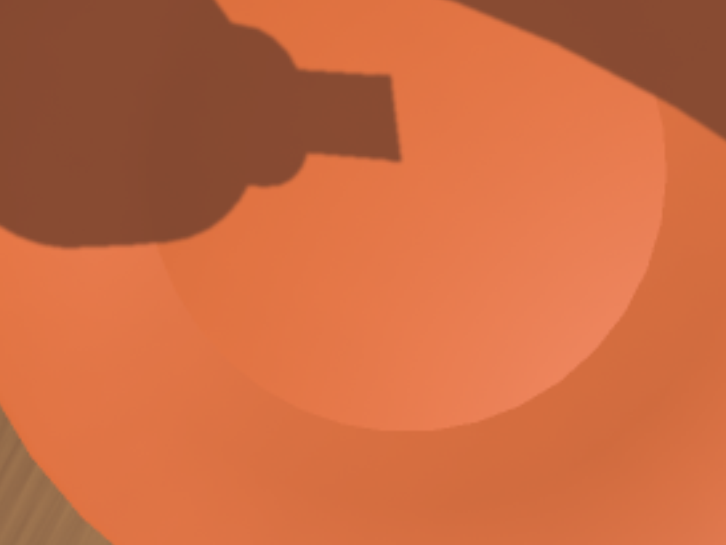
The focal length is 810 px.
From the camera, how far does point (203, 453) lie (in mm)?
252

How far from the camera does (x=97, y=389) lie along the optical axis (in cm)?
25.2

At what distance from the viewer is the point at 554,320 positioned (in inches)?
9.25

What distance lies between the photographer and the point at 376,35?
9.16 inches

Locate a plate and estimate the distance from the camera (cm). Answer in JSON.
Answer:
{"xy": [434, 163], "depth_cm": 23.5}

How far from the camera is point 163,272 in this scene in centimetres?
25.5
